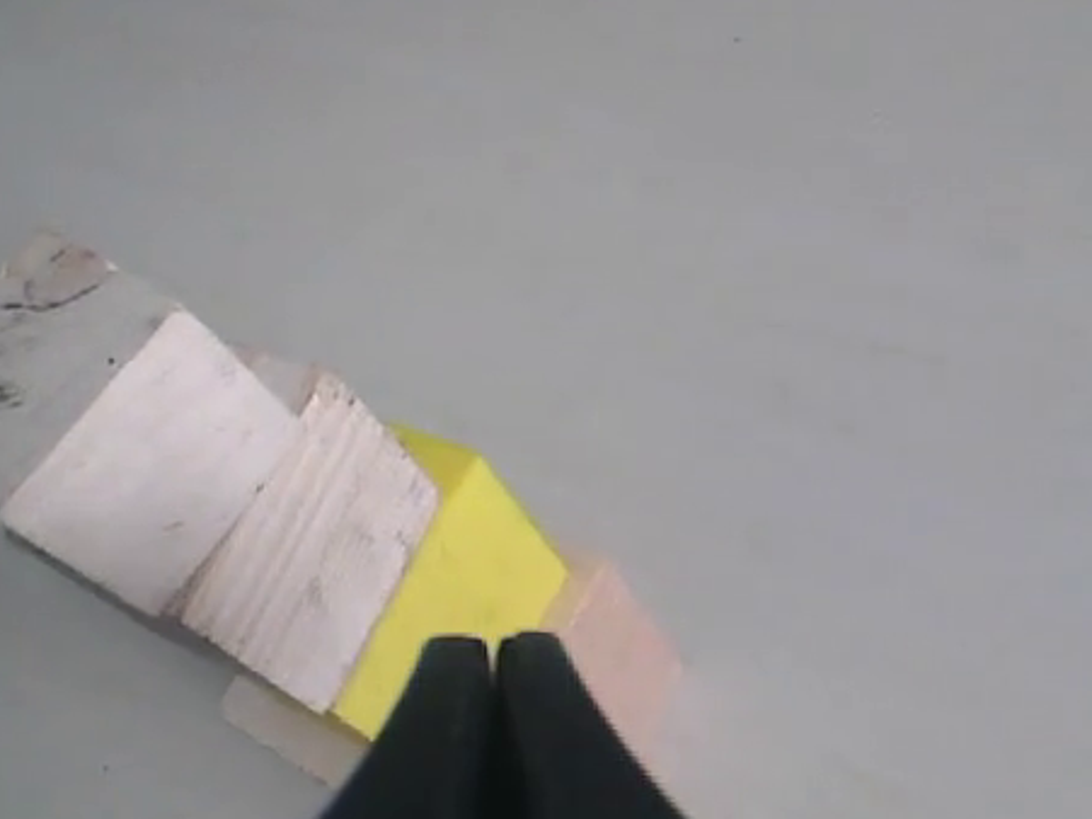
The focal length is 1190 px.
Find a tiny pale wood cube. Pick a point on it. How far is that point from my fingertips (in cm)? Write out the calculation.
Where the fingertips would meet: at (493, 729), depth ≈ 12.0 cm
Tiny pale wood cube: at (81, 403), depth ≈ 17.7 cm
Ahead = object depth − fingertip depth = 17.7 − 12.0 = 5.7 cm
Right of the fingertips ≈ -6.0 cm
Down from the fingertips ≈ -3.2 cm
Total distance = √(ahead² + right² + down²) = √(5.7² + (-6.0)² + (-3.2)²) = 8.9 cm
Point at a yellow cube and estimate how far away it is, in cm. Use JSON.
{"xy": [485, 577], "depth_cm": 26.0}
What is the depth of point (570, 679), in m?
0.10
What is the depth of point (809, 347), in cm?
39.8
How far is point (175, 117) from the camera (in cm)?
60.3
